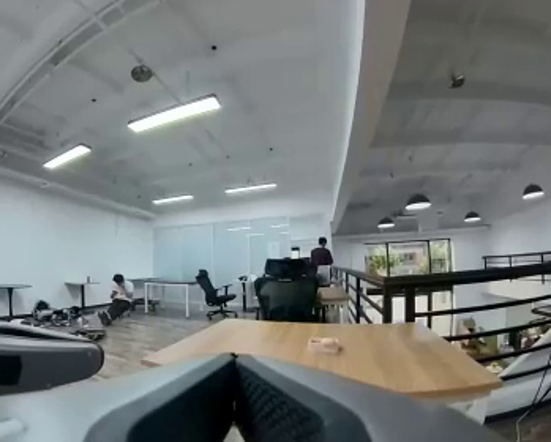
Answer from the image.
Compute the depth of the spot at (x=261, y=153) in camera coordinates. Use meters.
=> 5.36
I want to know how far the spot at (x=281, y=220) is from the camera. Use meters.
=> 6.15
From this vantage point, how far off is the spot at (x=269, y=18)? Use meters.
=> 2.14
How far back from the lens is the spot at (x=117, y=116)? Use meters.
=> 3.30
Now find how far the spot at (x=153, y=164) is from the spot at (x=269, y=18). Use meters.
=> 4.30
